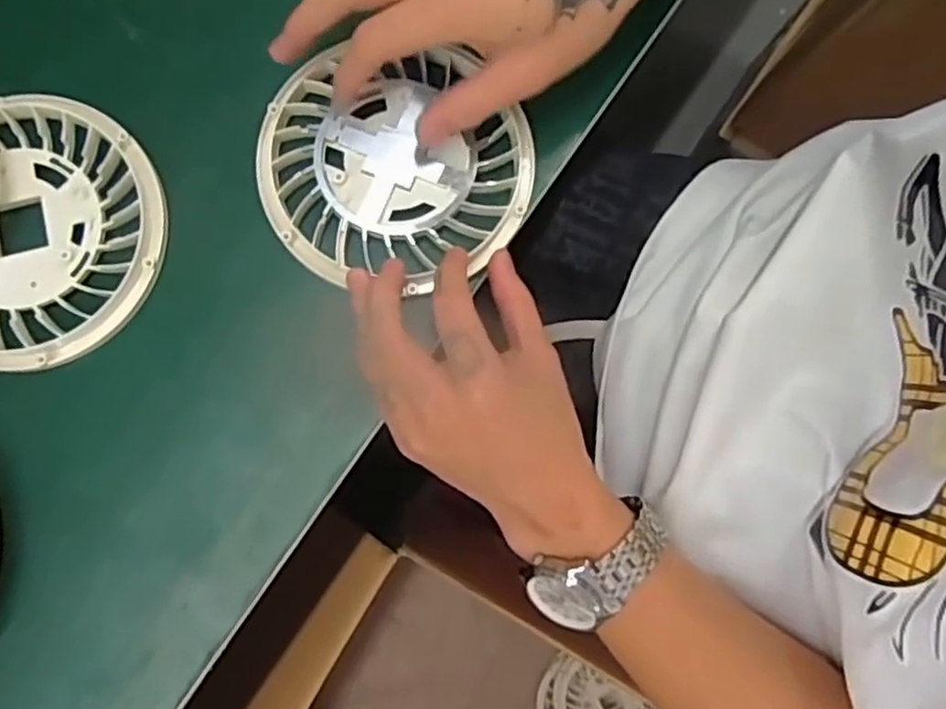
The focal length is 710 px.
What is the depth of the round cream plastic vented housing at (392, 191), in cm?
35.0
